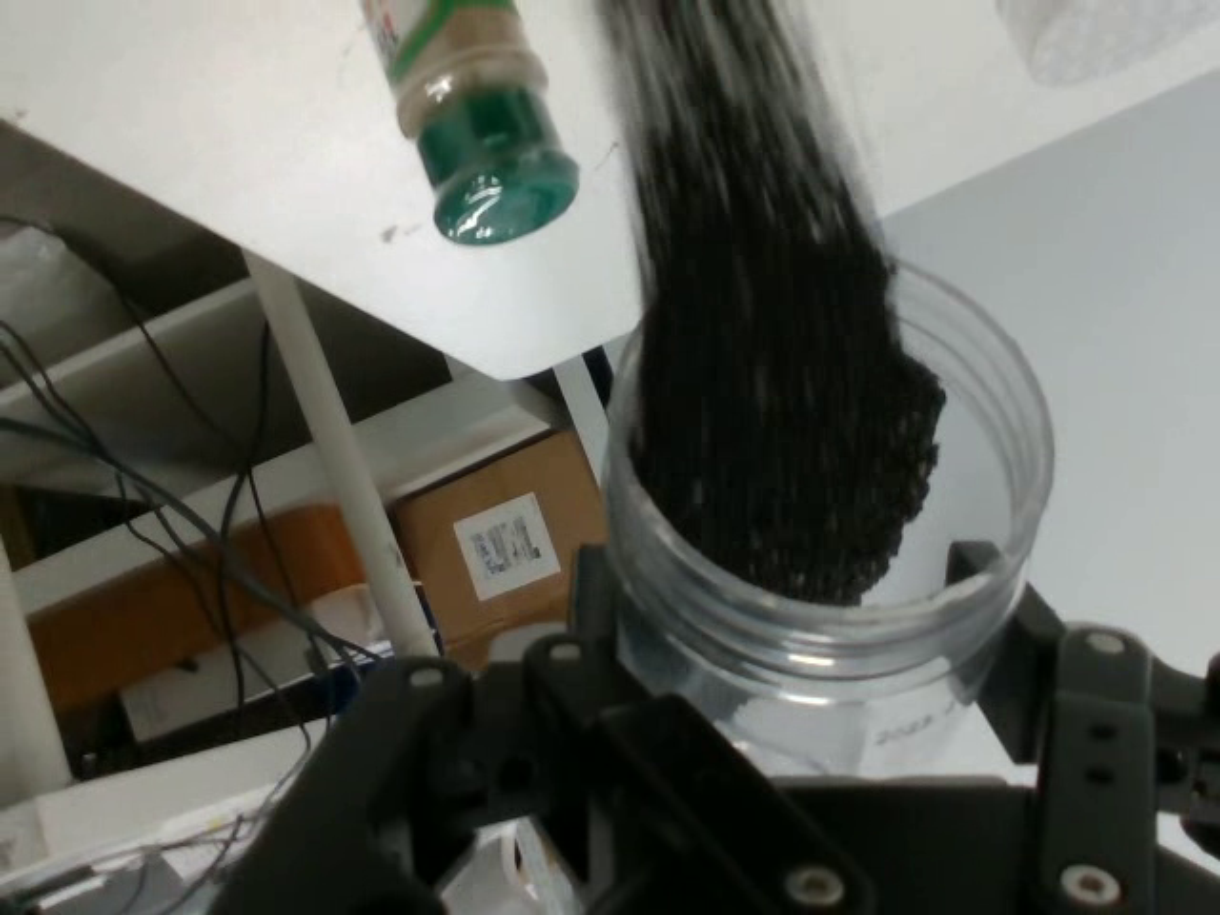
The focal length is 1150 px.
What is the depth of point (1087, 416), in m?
0.896
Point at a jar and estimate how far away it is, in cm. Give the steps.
Pixel: (467, 77)
Opposite edges: (404, 131), (546, 82)
Apparent size = √((546 − 404)² + (131 − 82)²) = 150 px
Physical size ≈ 3.6 cm
Distance = focal length × physical size ÷ apparent size = 1150 × 3.6 ÷ 150 = 27.6 cm
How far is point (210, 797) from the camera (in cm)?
76.8
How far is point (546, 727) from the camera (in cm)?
14.0
